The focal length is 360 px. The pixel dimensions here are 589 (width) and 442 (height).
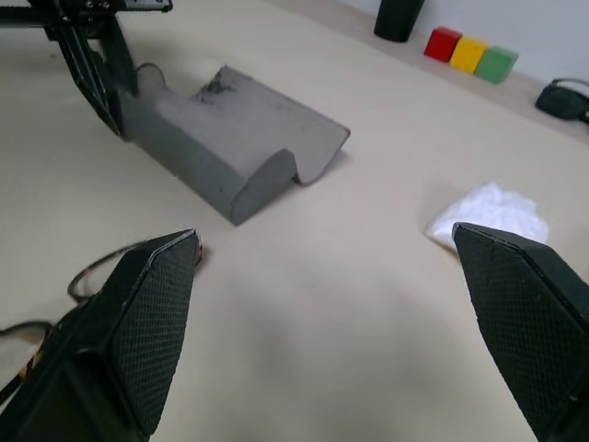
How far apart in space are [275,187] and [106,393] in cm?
18.6

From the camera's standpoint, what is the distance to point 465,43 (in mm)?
535

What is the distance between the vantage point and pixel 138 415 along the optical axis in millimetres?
64

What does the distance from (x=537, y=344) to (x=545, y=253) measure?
18 millimetres

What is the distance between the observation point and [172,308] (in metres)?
0.081

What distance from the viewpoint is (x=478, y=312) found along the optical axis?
0.293ft

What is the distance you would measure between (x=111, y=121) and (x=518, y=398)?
26.6 centimetres

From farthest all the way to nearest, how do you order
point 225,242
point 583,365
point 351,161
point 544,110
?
1. point 544,110
2. point 351,161
3. point 225,242
4. point 583,365

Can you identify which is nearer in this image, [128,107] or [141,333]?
[141,333]

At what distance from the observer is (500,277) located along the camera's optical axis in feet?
0.259

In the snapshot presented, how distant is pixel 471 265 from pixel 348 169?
7.79 inches

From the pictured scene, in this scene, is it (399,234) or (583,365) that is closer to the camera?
(583,365)

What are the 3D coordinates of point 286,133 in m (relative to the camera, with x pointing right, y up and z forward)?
(-0.003, 0.068, 0.289)

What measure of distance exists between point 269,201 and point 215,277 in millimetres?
71

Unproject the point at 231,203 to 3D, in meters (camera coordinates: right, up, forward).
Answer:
(-0.034, 0.009, 0.213)

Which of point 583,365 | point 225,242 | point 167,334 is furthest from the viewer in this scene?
point 225,242

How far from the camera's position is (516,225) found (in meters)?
0.235

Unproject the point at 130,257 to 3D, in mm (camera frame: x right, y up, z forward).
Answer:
(-33, -8, 74)

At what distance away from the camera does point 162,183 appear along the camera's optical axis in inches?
9.30

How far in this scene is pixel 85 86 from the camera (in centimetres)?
23.5

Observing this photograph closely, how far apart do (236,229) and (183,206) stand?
3.7 cm

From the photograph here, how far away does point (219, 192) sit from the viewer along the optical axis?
0.219 meters

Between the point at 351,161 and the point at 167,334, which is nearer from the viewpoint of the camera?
the point at 167,334
